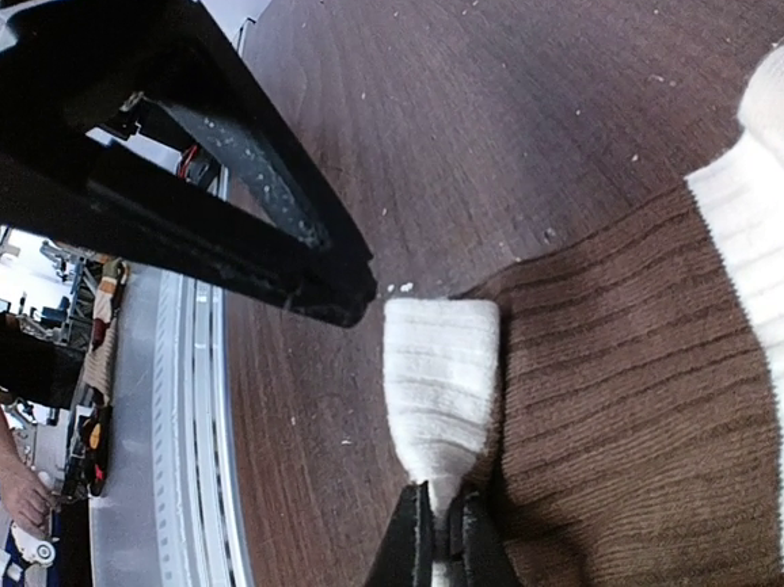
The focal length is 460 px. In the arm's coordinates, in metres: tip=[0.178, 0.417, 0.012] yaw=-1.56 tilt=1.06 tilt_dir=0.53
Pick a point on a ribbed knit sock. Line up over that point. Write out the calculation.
Ribbed knit sock: at (684, 349)
Spot straight below the gripper: (463, 502)
Error right in the picture ≈ 0.054 m
Error up in the picture ≈ 0.026 m
Picture right, in the arm's axes = (cos(yaw), sin(yaw)) = (cos(-1.56), sin(-1.56)) = (0.011, -1.000)
Picture up, in the arm's axes = (-sin(yaw), cos(yaw)) = (1.000, 0.011)
Move = error right × picture right + error up × picture up = 0.054 × (0.011, -1.000) + 0.026 × (1.000, 0.011) = (0.027, -0.054) m
New position = tip + move = (0.178, 0.417) + (0.027, -0.054) = (0.205, 0.363) m
Distance to move = √(0.027² + (-0.054)²) = 0.060 m
Lined up already (within 0.02 m)? 0.060 ≥ 0.02, so no
